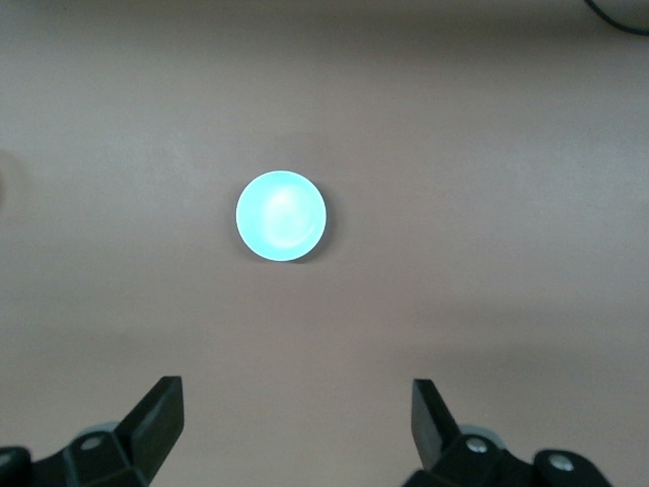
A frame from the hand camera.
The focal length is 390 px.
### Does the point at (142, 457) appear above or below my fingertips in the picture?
below

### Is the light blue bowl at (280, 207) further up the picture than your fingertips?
yes

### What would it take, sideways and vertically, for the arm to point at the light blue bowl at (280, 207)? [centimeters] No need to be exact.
5 left / 7 up

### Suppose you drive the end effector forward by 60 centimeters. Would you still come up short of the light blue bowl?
no

